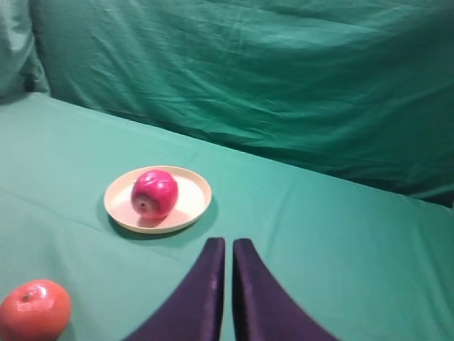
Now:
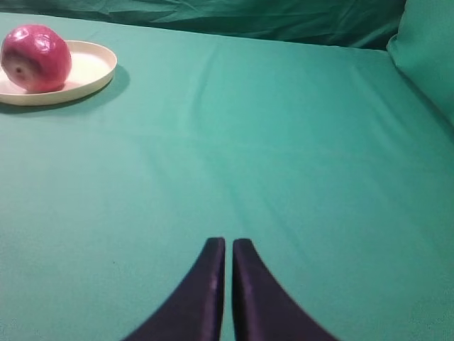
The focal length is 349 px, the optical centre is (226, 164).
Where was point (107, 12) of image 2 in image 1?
[208, 131]
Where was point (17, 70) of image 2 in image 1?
[141, 204]
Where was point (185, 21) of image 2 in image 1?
[269, 148]
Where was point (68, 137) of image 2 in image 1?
[169, 268]
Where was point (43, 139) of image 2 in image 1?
[152, 267]
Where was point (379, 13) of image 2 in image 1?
[449, 172]
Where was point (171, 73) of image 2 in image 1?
[252, 208]
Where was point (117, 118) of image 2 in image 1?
hidden
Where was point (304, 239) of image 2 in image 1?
out of view
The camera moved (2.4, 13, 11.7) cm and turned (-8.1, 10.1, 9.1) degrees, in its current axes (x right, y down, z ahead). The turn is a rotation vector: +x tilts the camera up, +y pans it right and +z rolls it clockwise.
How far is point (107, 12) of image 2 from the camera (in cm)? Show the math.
Same point in image 1: (208, 131)
Lens distortion: small
With the camera's turn undone = (208, 131) rotated by (8.1, -10.1, -9.1) degrees = (135, 87)
Parallax in y = 87 - 12 = 75 px
Pixels from centre = 87 - 164 = -77 px
Depth = (focal length * move down - pixels from centre * move ahead) / parallax = (349 * 13 - (-77) * 11.7) / 75 = (4537 - (-900.9)) / 75 = 5437.9 / 75 = 72.5 cm
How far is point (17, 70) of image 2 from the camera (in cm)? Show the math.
Same point in image 1: (141, 204)
Lens distortion: small
With the camera's turn undone = (141, 204) rotated by (8.1, -10.1, -9.1) degrees = (77, 174)
Parallax in y = 174 - 70 = 104 px
Pixels from centre = 174 - 164 = 10 px
Depth = (focal length * move down - pixels from centre * move ahead) / parallax = (349 * 13 - 10 * 11.7) / 104 = (4537 - 117) / 104 = 4420 / 104 = 42.5 cm
